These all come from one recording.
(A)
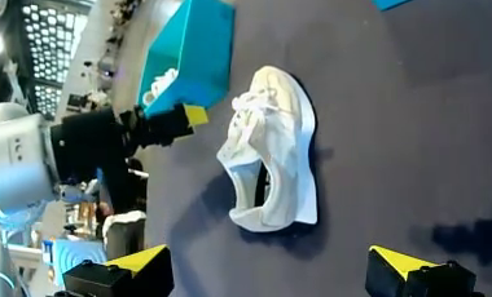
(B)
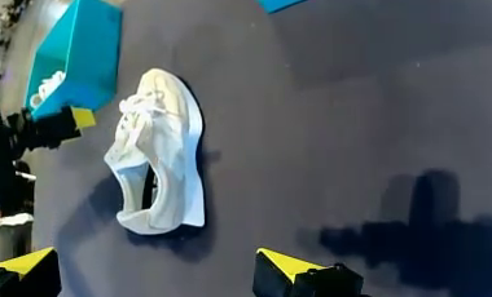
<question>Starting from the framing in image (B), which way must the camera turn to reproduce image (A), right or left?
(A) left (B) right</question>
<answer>A</answer>
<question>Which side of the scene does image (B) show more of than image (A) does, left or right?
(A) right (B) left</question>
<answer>A</answer>
